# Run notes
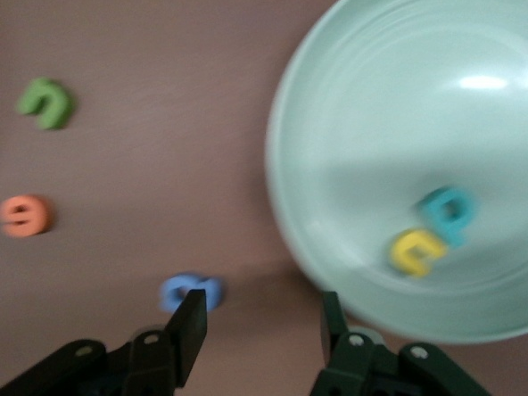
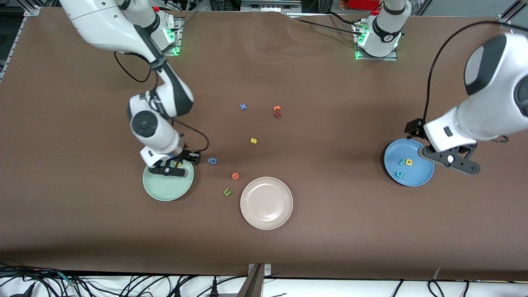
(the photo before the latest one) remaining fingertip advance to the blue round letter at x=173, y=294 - 4.7 cm
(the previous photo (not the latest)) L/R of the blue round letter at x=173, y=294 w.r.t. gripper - left
